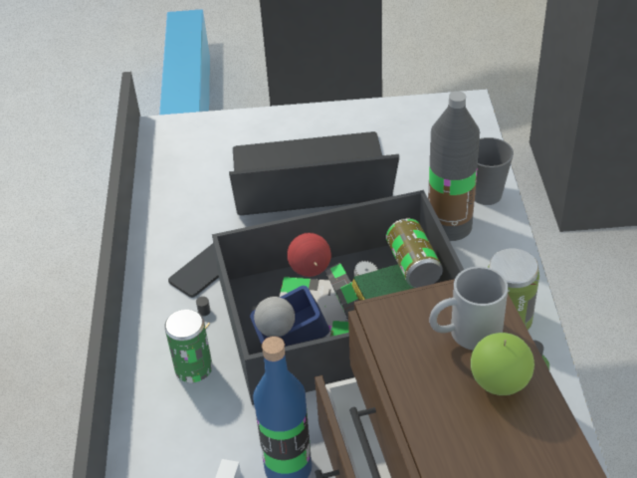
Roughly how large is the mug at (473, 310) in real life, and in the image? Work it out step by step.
Physical size ~ 11.1 cm
Endpoints: (456, 340), (496, 271)
Size in pixels = sqrt((496 - 456)**2 + (340 - 271)**2) = 80 px
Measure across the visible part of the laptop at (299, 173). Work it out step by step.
Physical size ~ 31.3 cm
Endpoints: (229, 181), (398, 163)
Size in pixels = sqrt((398 - 229)**2 + (181 - 163)**2) = 170 px
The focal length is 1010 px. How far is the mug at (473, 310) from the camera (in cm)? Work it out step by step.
Distance from the camera = focal length * physical size / size in pixels = 1010 * 11.1 / 80 = 140.1 cm
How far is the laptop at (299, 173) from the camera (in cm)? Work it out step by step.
Distance from the camera = focal length * physical size / size in pixels = 1010 * 31.3 / 170 = 186.0 cm
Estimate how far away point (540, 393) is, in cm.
134.2
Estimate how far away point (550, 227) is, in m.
3.101
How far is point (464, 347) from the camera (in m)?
1.404
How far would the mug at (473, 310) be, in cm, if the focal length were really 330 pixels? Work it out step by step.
Distance from the camera = focal length * physical size / size in pixels = 330 * 11.1 / 80 = 45.8 cm
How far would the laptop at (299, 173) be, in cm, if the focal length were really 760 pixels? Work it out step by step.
Distance from the camera = focal length * physical size / size in pixels = 760 * 31.3 / 170 = 139.9 cm
